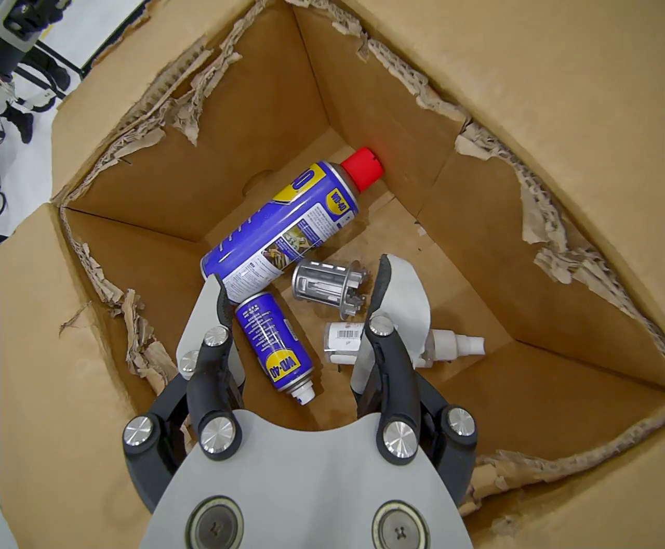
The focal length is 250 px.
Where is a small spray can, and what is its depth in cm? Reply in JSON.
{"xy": [276, 341], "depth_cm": 24.4}
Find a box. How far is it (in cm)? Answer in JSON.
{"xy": [364, 105], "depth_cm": 17.3}
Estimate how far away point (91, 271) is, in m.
0.172
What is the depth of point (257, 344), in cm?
24.8
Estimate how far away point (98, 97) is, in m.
0.187
